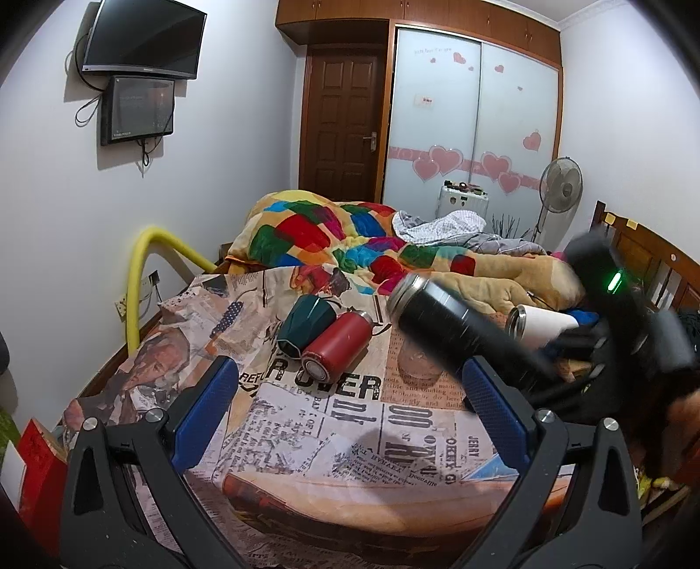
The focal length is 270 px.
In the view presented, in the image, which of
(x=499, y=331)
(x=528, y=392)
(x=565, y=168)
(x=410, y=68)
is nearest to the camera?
(x=528, y=392)

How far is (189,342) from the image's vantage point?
1.482ft

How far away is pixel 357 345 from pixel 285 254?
46.2 cm

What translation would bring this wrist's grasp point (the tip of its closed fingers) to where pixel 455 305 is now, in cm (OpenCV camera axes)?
(8.1, -1.7, 6.5)

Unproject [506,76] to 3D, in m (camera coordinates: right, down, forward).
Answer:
(1.302, -1.716, 1.453)

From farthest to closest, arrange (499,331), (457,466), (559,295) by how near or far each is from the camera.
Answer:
1. (559,295)
2. (457,466)
3. (499,331)

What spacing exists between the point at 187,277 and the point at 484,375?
1.680 meters

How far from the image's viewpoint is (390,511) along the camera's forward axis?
8.10 inches

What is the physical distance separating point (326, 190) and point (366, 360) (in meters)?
2.737

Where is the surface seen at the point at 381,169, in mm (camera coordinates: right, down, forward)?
(251, -921, 2060)

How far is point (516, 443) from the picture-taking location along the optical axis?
0.202 feet

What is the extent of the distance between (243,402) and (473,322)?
0.306 m

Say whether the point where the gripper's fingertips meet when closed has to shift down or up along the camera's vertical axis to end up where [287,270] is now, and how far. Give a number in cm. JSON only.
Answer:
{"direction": "up", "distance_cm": 6.6}

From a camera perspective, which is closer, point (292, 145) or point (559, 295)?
point (559, 295)

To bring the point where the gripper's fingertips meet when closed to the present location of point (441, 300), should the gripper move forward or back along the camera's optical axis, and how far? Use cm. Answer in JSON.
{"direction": "forward", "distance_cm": 7.1}

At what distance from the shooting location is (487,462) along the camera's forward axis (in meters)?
0.248

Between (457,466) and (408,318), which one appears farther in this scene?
(457,466)

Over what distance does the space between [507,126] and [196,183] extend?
235.9cm

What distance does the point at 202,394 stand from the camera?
0.266ft

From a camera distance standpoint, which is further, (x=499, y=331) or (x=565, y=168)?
(x=565, y=168)

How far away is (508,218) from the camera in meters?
2.028

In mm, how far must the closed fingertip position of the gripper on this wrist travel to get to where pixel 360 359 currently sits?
288

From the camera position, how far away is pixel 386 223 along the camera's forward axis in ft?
3.750

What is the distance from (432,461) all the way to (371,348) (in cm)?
21.0

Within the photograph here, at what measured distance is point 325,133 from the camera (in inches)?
100.96

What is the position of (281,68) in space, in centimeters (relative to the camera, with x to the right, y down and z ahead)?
(-66.9, -205.7, 192.0)

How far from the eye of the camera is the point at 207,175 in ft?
4.671
